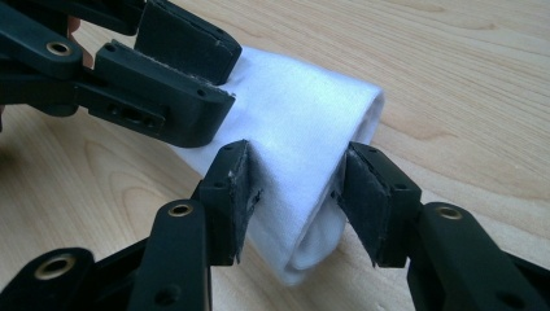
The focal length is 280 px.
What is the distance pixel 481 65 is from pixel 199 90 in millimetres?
166

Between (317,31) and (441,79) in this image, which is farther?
(317,31)

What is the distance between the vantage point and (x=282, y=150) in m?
0.090

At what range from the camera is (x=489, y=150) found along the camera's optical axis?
0.135 metres

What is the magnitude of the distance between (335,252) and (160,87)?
9.2 cm

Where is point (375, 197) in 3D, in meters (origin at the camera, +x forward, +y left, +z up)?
(0.074, -0.026, -0.011)

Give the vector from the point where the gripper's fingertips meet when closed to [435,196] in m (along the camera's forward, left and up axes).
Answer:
(0.014, -0.063, -0.012)

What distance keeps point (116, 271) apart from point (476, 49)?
0.697 feet

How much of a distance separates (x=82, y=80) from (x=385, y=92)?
144 mm

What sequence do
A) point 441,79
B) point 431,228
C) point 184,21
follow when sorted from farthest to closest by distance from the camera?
1. point 441,79
2. point 184,21
3. point 431,228

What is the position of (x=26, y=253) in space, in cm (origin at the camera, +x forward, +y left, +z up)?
(13.2, 11.7, -4.6)

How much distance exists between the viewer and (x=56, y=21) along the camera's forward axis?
11.2 centimetres

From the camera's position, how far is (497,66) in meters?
0.162

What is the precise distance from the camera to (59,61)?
7.1 cm

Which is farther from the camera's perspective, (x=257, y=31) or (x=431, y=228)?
(x=257, y=31)

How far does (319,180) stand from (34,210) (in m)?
0.150

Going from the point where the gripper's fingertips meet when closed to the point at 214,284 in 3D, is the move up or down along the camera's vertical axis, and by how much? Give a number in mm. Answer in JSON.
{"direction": "down", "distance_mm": 47}

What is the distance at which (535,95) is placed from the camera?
14.9 centimetres

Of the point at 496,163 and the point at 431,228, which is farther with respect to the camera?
the point at 496,163

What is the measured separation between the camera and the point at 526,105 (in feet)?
0.480

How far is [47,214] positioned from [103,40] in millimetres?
140

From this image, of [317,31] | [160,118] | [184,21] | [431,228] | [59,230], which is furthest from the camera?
[317,31]

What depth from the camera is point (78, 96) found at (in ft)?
0.263

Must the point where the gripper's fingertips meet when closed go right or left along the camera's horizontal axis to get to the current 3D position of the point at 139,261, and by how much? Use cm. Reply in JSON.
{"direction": "left", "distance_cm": 4.1}

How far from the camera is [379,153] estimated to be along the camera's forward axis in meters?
0.085

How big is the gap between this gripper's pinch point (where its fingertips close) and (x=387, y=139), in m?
0.060

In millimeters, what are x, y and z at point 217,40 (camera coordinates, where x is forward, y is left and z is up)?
(115, 23, 47)
